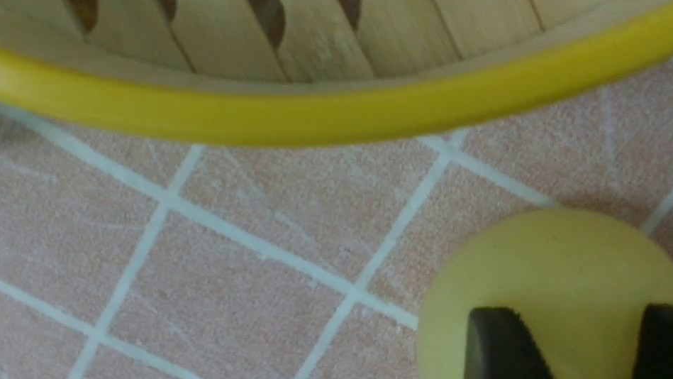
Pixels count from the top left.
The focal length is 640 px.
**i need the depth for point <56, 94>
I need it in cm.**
8.3 cm

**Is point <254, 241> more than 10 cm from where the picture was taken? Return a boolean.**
True

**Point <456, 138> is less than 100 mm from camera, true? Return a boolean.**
False

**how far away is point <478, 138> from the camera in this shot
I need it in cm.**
14.0 cm

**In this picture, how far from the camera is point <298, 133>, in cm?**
8.4 cm

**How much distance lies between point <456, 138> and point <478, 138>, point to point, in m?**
0.005 m

